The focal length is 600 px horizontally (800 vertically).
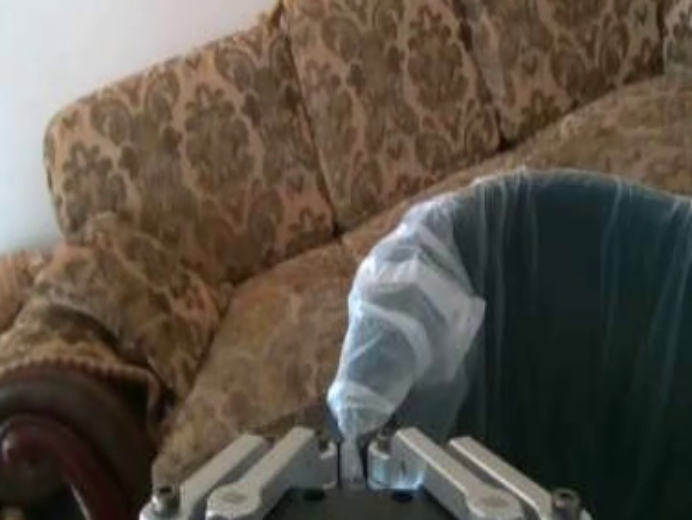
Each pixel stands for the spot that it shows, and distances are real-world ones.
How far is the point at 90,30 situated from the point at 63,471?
1116mm

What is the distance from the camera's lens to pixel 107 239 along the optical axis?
1380mm

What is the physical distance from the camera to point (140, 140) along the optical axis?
1.638 m

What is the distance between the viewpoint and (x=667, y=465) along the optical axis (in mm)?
304

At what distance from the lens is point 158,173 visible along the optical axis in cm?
164.9

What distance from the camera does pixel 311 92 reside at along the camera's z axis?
1.727 m

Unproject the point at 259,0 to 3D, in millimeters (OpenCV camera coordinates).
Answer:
(-283, -640, 1917)

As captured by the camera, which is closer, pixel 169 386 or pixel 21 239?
pixel 169 386

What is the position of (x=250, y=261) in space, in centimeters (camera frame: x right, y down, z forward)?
(-27.3, 0.1, 169.9)

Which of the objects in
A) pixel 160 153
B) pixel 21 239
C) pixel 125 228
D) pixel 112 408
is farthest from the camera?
pixel 21 239

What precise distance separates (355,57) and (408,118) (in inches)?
8.05

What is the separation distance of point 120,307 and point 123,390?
14.1 cm

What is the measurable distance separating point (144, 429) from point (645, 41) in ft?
5.348

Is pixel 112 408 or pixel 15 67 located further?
pixel 15 67

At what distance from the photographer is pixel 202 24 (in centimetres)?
189.4

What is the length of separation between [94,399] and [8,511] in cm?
26.2

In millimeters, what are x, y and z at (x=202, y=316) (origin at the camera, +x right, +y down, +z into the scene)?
(-347, 101, 1434)

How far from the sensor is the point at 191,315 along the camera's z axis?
1404 millimetres

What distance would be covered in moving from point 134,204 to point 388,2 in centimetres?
84.9

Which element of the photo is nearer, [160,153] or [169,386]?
[169,386]

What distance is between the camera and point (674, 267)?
0.982 ft

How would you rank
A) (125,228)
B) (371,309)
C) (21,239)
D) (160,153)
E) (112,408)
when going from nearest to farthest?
(371,309) → (112,408) → (125,228) → (160,153) → (21,239)

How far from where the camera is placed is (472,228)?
305mm
